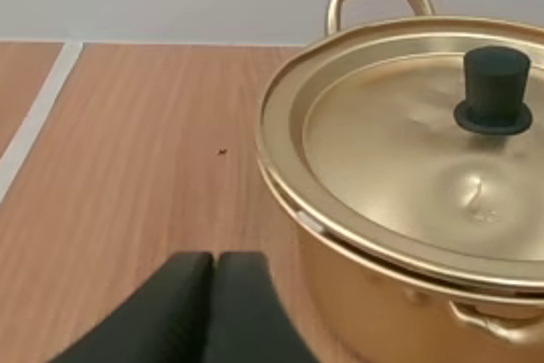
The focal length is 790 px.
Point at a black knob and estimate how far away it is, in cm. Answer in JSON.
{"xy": [494, 89], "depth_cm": 27.1}
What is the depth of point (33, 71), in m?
0.469
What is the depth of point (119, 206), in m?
0.361
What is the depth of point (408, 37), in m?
0.348
